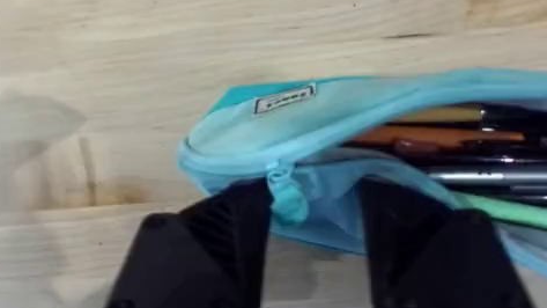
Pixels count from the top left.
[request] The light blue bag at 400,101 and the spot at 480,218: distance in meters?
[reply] ~0.060 metres
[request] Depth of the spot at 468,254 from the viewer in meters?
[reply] ~0.119 metres
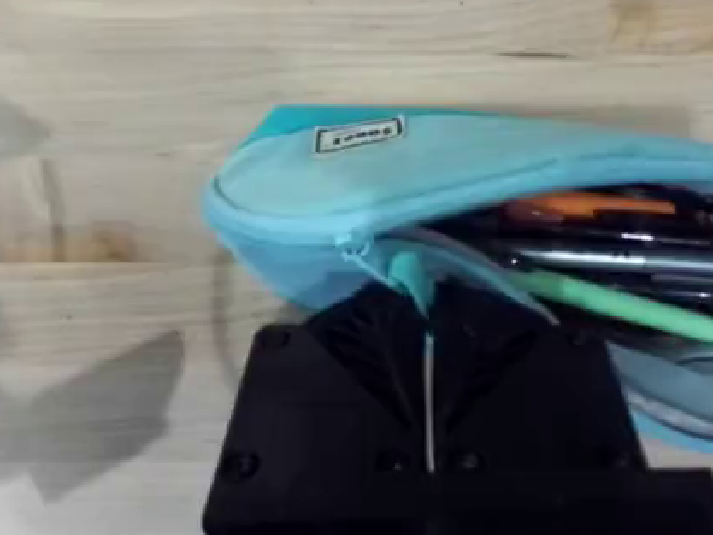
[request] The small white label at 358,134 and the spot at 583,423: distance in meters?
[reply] ~0.143 metres
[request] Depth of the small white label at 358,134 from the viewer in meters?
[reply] ~0.229 metres
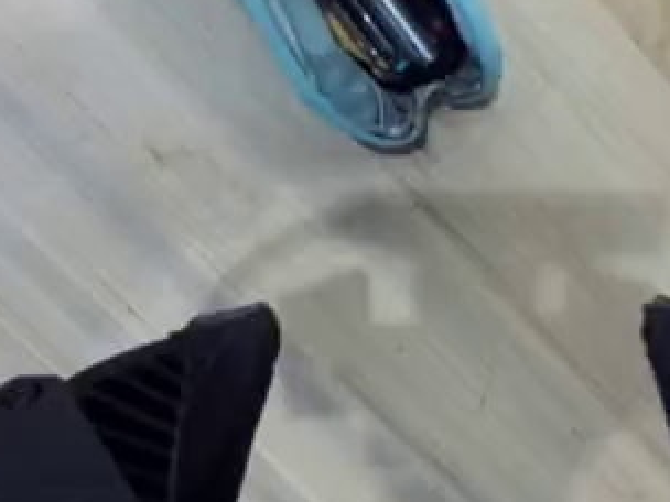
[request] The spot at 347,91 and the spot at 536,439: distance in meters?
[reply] ~0.208 metres
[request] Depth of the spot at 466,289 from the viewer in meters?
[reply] ~0.407 metres
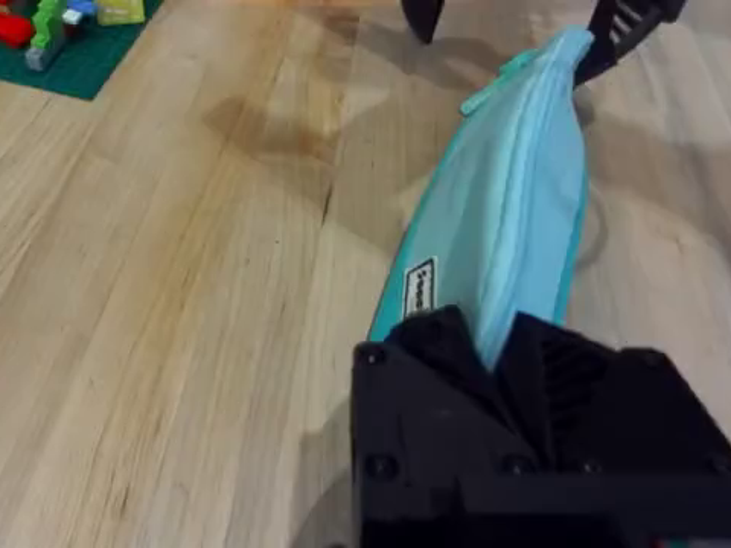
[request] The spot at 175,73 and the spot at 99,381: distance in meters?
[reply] ~0.209 metres
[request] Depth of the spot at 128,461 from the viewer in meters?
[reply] ~0.215 metres
